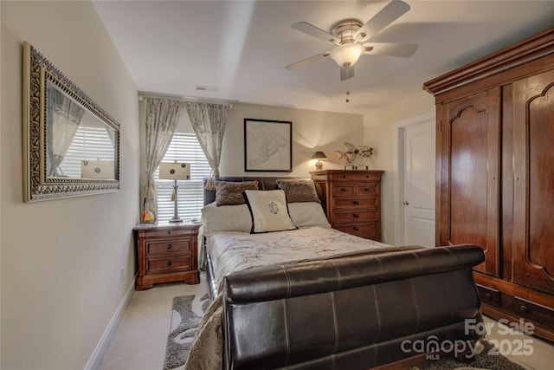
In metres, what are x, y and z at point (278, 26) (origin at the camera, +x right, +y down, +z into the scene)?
(0.01, -1.26, 2.09)

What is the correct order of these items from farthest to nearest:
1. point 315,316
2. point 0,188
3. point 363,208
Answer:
point 363,208 > point 315,316 > point 0,188

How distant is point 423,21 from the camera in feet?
6.69

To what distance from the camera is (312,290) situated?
1.33 meters

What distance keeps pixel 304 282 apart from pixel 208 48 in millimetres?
2197

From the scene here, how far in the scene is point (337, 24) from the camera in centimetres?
206

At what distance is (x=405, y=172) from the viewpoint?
4023 mm

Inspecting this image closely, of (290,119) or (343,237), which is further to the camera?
(290,119)

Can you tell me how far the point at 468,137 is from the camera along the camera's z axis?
8.25 feet

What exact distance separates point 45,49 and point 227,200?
225 cm

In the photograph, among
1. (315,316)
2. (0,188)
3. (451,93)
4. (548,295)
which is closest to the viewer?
(0,188)

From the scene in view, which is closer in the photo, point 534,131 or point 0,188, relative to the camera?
point 0,188

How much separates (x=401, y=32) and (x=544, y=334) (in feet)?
8.52

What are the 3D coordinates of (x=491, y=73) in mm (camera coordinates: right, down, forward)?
(1866, -972, 2295)

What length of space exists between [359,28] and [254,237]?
206 centimetres

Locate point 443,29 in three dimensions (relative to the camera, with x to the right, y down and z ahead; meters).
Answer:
(1.37, -1.27, 2.16)

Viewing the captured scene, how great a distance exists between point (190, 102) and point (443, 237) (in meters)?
3.62

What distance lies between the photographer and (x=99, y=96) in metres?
1.93

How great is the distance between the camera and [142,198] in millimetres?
3602

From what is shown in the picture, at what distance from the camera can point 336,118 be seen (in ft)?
15.2

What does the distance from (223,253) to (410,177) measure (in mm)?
3075

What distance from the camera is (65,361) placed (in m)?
1.35

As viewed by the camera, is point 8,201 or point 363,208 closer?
point 8,201
